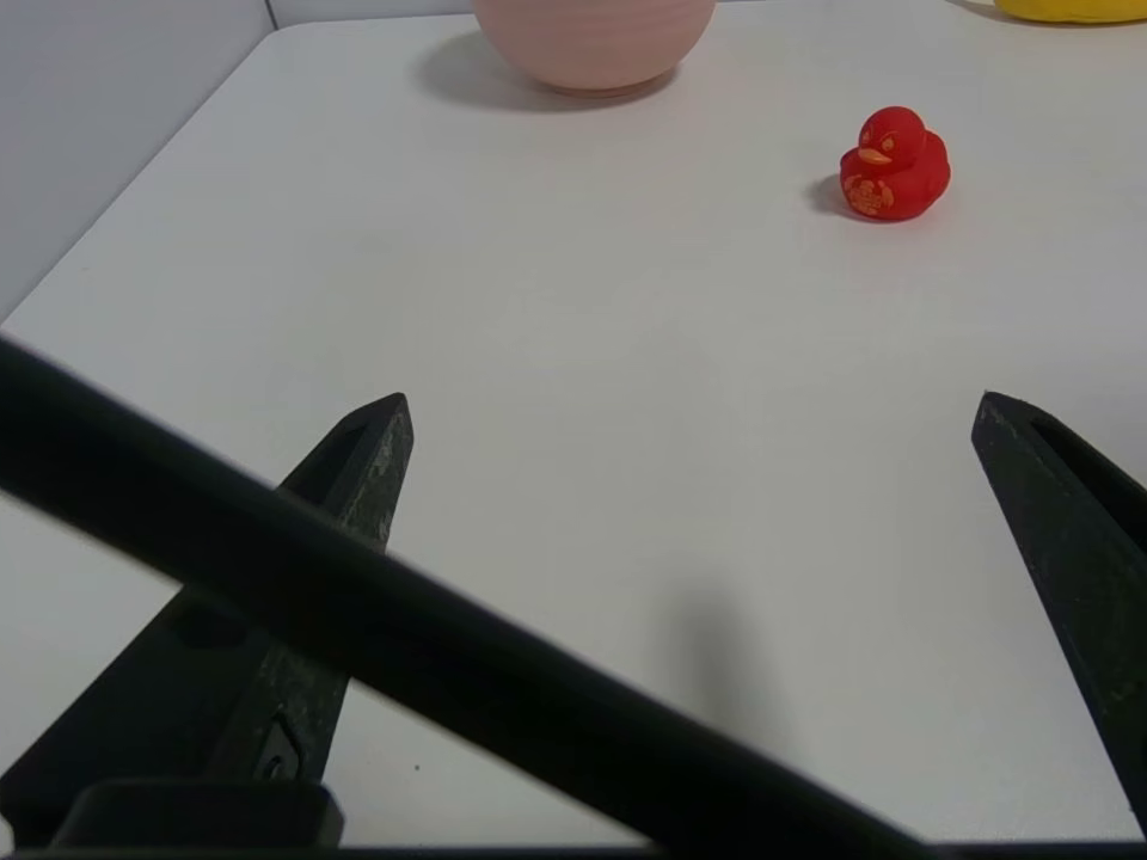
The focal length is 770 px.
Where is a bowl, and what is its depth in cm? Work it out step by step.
Position in the image: (597, 45)
Opposite edges: (496, 48), (691, 48)
Apparent span = 691 - 496 = 195 px
Actual span ≈ 10.4 cm
Distance from the camera = focal length × actual span / apparent span = 770 × 10.4 / 195 = 41.1 cm
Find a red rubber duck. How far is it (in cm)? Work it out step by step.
Position in the image: (895, 169)
Opposite edges: (859, 136), (928, 206)
Apparent span = √((928 - 859)² + (206 - 136)²) = 98 px
Actual span ≈ 4.1 cm
Distance from the camera = focal length × actual span / apparent span = 770 × 4.1 / 98 = 32.2 cm
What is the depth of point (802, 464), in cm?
23.4
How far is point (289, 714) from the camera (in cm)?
7.5
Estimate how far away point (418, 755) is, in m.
0.176
